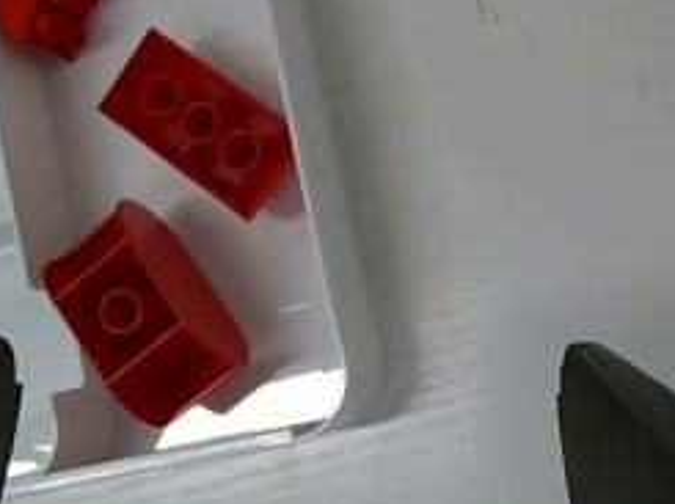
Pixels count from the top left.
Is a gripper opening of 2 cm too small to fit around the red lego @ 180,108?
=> yes
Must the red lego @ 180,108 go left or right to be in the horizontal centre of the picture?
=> right
